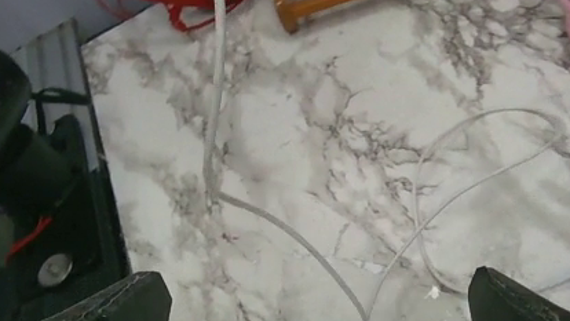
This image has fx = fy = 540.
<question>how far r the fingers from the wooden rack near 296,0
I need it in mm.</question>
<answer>400 millimeters</answer>
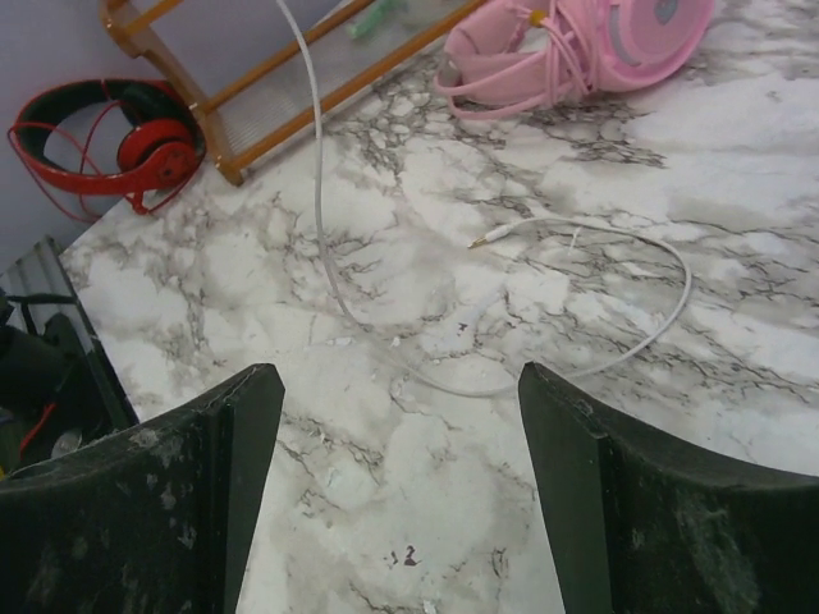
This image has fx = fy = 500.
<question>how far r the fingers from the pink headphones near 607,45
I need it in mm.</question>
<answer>301 millimeters</answer>
